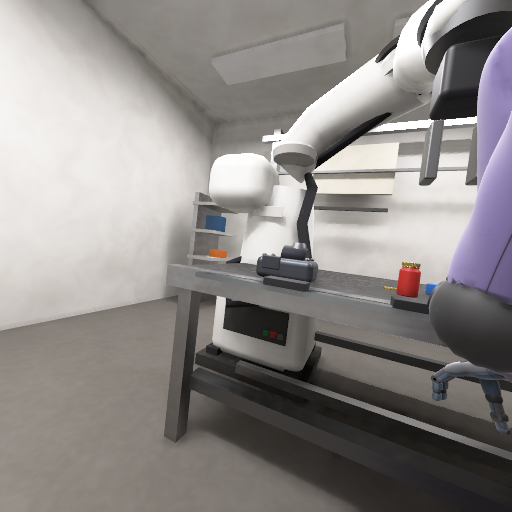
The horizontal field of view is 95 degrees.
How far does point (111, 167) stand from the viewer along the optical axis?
8.262 feet

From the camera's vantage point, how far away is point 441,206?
2728 mm

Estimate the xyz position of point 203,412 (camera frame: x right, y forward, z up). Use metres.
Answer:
(-0.278, 1.229, -0.830)

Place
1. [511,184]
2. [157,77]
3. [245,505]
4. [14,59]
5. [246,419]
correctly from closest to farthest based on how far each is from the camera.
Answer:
[511,184] → [245,505] → [246,419] → [14,59] → [157,77]

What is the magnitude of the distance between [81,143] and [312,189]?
7.396 ft

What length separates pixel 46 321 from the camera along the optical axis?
2.145m

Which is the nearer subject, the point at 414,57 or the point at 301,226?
the point at 414,57

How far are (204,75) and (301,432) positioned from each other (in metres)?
3.624

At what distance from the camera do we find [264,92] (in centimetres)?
306.7

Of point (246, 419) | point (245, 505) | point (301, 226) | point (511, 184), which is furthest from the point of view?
point (301, 226)

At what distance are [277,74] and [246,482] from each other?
135.40 inches

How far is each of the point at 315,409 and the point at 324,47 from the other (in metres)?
3.054

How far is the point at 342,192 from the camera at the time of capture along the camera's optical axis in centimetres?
293.3

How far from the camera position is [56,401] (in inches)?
46.80

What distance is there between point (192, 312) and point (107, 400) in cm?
76.0

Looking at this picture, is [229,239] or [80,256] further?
[229,239]

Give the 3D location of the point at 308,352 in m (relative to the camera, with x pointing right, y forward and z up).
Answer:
(0.373, 1.649, -0.687)

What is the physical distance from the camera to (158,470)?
89.8 centimetres

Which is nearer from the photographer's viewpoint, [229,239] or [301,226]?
[301,226]

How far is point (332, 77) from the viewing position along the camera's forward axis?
2676 millimetres

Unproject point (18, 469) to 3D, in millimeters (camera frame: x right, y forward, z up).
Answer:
(-865, 844, -777)

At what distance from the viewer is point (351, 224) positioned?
3122 mm

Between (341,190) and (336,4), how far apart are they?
1.665 metres
